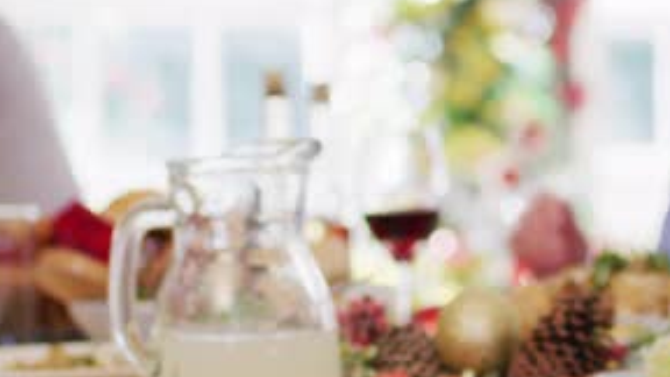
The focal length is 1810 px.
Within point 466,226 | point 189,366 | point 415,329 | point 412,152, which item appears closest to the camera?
point 189,366

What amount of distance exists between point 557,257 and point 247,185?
1131mm

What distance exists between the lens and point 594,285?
5.56 ft

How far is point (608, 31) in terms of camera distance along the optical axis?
625 centimetres

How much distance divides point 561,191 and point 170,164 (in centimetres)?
471

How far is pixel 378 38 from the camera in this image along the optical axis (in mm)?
5579

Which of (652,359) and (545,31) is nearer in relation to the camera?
(652,359)

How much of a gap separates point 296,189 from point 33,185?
2013 mm

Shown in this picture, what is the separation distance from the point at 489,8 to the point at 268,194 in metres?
4.37

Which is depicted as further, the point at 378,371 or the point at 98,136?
the point at 98,136

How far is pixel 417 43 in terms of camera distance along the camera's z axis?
218 inches

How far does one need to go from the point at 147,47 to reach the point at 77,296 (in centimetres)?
395

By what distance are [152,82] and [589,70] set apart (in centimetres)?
144

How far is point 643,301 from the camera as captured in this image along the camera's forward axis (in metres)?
1.74

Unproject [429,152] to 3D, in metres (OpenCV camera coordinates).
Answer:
(0.09, -0.04, 1.80)

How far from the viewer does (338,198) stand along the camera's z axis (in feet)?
6.35

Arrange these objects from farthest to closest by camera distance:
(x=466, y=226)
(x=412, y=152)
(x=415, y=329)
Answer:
(x=466, y=226) → (x=412, y=152) → (x=415, y=329)

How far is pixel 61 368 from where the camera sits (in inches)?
57.0

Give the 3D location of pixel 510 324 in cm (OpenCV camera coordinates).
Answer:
(14, 11, 146)

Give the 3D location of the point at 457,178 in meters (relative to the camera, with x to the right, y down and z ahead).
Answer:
(0.37, -0.03, 5.44)

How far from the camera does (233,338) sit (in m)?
1.21

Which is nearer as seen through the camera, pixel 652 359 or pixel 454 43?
pixel 652 359

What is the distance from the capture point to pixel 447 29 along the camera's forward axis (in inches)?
217
